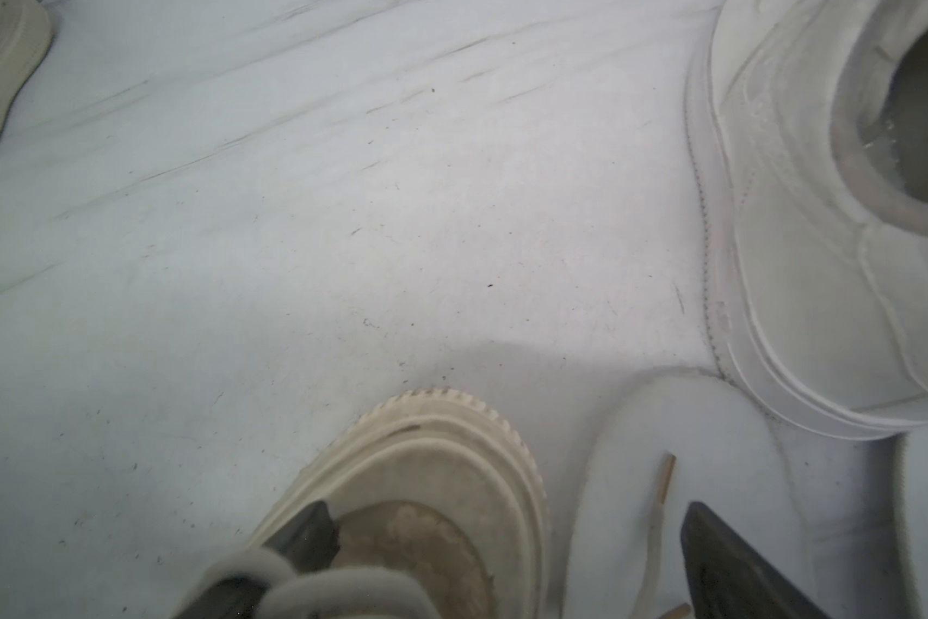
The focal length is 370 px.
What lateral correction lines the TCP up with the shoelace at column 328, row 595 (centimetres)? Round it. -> left by 4
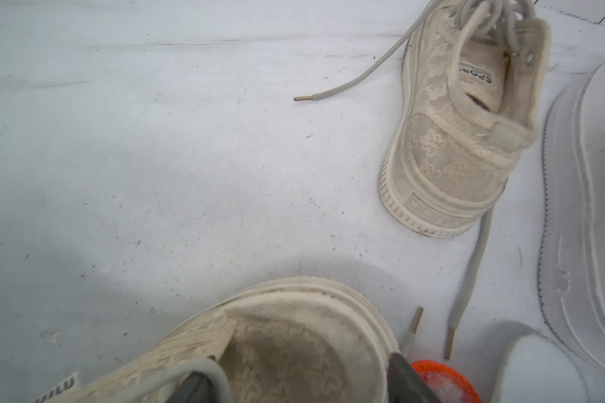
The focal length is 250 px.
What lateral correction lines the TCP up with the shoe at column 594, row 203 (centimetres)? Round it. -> right by 19
